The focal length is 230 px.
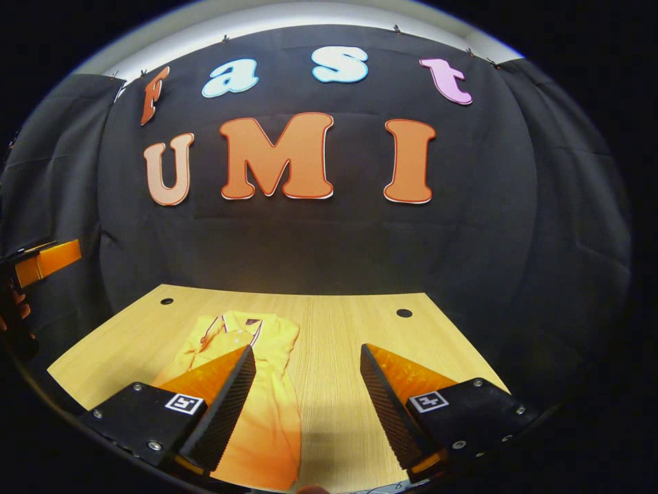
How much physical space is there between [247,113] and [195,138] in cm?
20.0

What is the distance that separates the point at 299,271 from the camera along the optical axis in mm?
721

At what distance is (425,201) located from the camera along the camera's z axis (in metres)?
0.64

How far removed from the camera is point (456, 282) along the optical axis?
73.5cm

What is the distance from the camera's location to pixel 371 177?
0.61m

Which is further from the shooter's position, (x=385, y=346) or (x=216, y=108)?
(x=216, y=108)

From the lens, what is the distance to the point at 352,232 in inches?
26.49

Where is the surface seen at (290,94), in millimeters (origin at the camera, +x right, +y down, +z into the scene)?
(-100, -540, 518)

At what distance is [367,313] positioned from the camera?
627 mm

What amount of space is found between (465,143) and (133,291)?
1446mm

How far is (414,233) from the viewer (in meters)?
0.67

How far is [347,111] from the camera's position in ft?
1.78

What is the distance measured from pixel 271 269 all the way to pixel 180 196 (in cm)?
44.4

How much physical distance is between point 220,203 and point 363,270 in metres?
0.53

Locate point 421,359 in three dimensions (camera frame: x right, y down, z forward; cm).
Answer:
(21.9, 28.3, 40.4)

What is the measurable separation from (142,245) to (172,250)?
0.15 metres

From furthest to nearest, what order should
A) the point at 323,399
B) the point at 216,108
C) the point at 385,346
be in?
the point at 216,108 → the point at 385,346 → the point at 323,399

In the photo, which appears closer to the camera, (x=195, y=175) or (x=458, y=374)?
(x=458, y=374)

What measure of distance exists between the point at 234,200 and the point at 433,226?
64.7 cm

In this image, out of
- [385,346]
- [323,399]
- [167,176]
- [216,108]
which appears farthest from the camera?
[167,176]

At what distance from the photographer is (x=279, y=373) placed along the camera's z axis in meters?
0.36

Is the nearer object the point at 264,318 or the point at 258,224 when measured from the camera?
the point at 264,318

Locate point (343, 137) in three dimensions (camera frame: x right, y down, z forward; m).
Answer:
(0.052, -0.362, 0.570)
